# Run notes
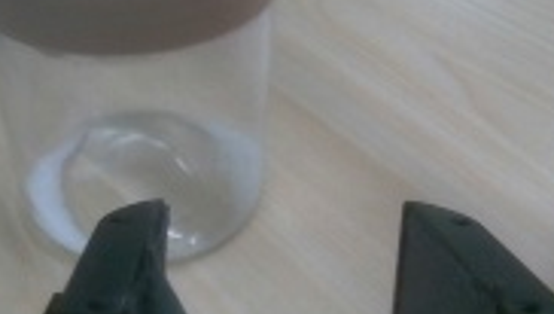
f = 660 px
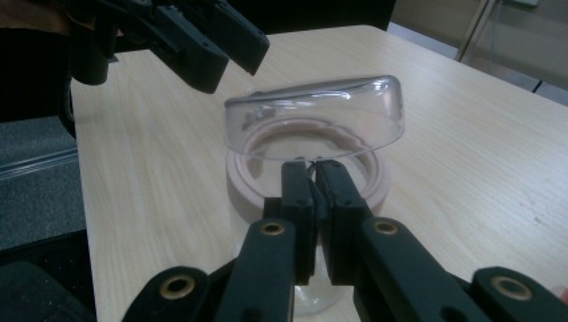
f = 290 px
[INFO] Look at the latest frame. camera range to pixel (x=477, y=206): 25.3 cm
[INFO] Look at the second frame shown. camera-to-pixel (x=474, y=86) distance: 45.2 cm
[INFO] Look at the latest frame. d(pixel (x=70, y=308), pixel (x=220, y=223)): 17.2 cm
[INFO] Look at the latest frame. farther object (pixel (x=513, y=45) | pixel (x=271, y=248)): pixel (x=513, y=45)
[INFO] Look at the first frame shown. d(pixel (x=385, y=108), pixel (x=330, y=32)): 5.8 cm
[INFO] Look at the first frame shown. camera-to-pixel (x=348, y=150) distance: 24.4 cm
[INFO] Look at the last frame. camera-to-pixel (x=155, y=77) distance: 39.6 cm
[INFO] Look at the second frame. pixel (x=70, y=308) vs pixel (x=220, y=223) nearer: pixel (x=220, y=223)
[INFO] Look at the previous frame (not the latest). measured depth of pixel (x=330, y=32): 30.5 cm
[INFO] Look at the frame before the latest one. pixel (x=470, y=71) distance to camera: 28.8 cm
